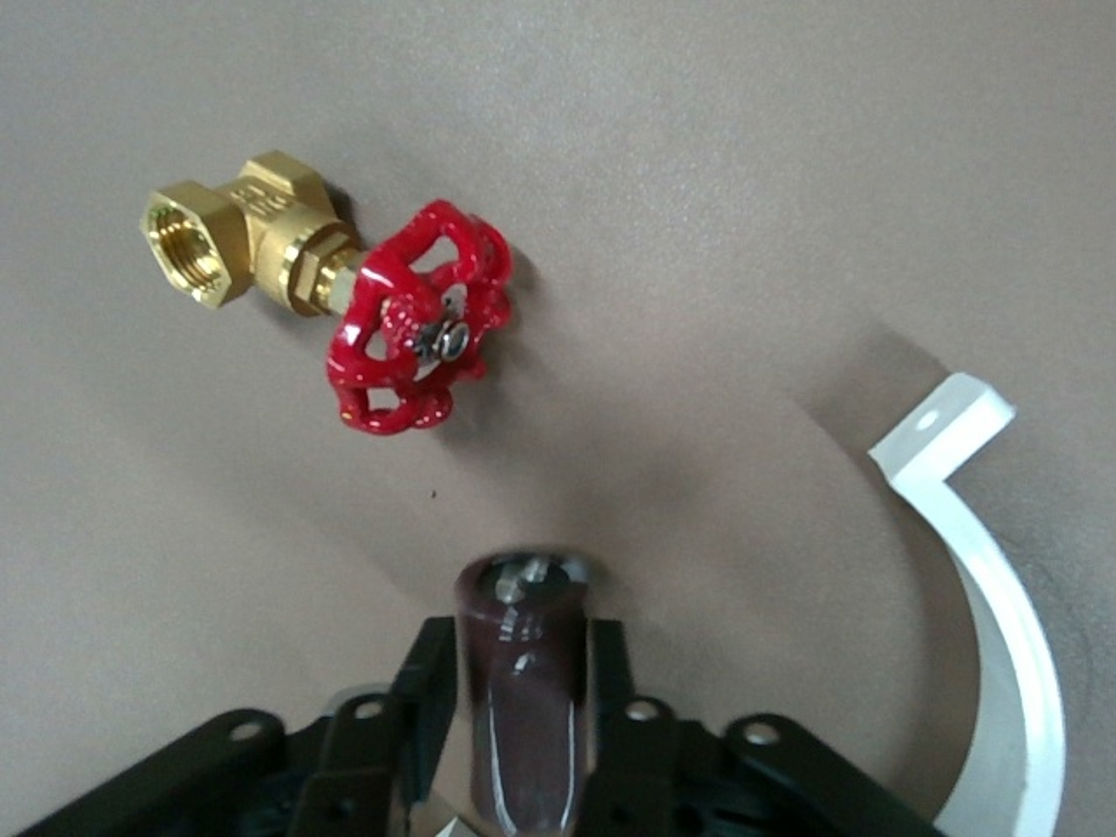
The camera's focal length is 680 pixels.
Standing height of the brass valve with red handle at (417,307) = 4.8cm
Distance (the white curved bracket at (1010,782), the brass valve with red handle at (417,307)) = 15.4cm
